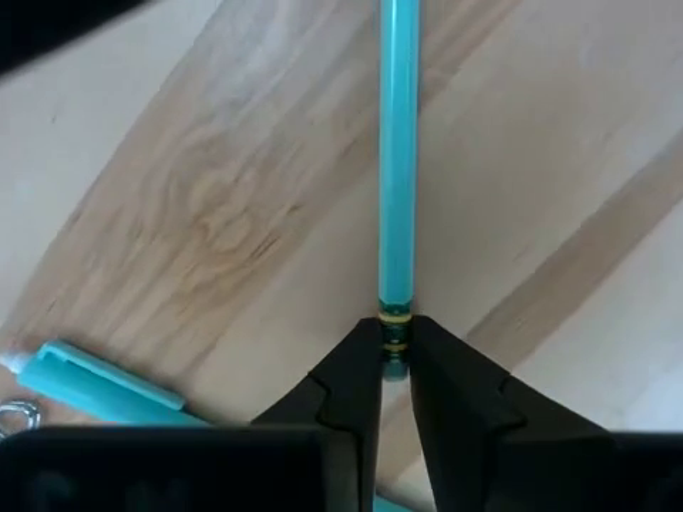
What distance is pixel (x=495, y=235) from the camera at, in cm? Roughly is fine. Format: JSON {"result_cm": 10}
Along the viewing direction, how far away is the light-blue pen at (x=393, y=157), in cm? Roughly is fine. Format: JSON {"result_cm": 10}
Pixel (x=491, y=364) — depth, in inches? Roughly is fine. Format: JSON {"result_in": 3}
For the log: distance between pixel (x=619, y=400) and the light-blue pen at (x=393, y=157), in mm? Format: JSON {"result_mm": 81}
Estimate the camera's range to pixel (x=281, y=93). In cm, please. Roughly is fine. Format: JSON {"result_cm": 10}
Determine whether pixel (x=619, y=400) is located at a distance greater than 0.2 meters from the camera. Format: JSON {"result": false}
